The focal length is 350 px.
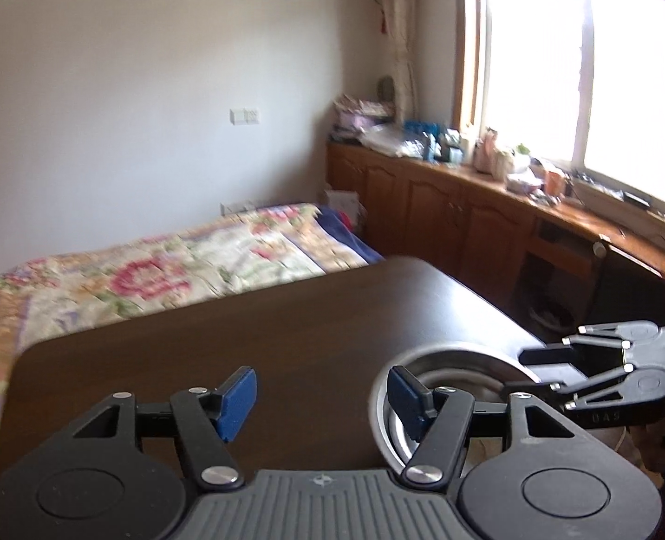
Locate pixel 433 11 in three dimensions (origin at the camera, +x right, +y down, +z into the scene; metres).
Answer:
(0.616, -1.601, 1.620)

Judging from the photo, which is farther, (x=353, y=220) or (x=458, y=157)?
(x=353, y=220)

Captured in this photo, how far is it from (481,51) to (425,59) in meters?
0.371

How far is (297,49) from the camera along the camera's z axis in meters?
1.864

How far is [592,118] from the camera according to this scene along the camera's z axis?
118.9 cm

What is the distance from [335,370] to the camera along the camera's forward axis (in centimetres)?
35.5

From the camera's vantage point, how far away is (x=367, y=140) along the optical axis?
192.0 centimetres

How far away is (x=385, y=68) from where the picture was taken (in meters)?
2.168

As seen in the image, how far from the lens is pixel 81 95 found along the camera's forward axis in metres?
1.320

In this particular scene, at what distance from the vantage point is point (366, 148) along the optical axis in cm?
196.9

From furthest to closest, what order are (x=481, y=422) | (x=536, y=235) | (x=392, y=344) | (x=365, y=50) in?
(x=365, y=50)
(x=536, y=235)
(x=392, y=344)
(x=481, y=422)

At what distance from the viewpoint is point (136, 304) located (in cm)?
87.6

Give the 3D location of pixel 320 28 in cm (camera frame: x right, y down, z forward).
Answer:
(-7.1, -158.0, 186.2)

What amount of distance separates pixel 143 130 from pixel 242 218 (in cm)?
90.5

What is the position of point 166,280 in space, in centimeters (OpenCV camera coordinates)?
(-51.6, 2.8, 99.8)

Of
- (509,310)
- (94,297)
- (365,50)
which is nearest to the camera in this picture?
(94,297)

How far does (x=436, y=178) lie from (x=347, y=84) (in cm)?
109.9

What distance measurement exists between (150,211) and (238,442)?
1931 mm

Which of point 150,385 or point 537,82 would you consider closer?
point 150,385

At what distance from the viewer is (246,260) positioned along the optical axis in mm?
1133

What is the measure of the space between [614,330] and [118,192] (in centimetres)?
213.2

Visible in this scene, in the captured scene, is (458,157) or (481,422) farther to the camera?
(458,157)

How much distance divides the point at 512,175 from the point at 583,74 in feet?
2.347
